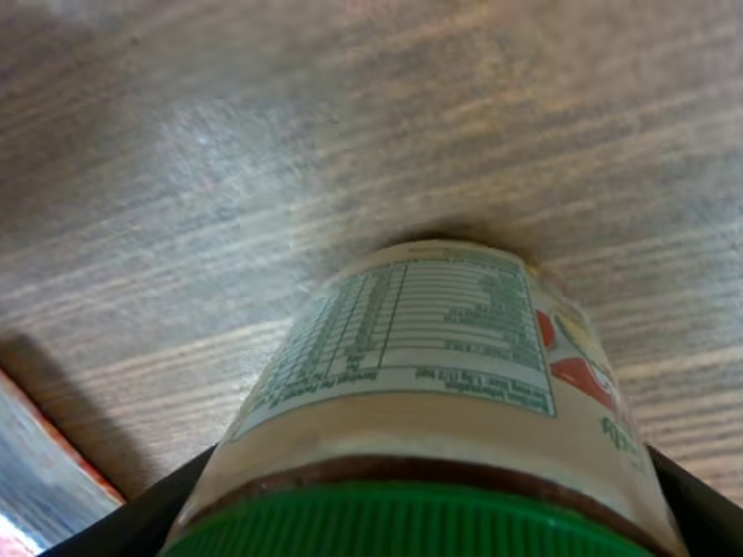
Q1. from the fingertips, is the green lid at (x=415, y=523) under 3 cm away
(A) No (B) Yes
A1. A

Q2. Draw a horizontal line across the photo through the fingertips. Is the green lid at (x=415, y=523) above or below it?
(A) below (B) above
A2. A

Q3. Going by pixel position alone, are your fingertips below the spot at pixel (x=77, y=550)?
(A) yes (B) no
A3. B

